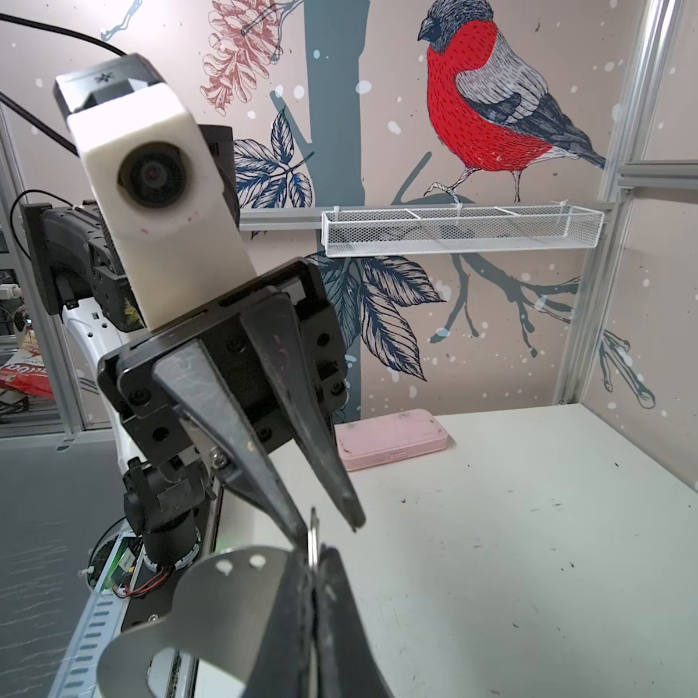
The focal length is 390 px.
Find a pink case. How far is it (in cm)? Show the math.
Pixel: (391, 437)
Endpoints: (387, 414), (396, 460)
Size in pixels = √((396 − 387)² + (460 − 414)²) = 47 px
True size ≈ 8.6 cm
Depth = focal length × true size / size in pixels = 390 × 8.6 / 47 = 71.4 cm
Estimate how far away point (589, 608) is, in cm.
43.8
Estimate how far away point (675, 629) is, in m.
0.416
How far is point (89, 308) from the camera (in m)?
0.460
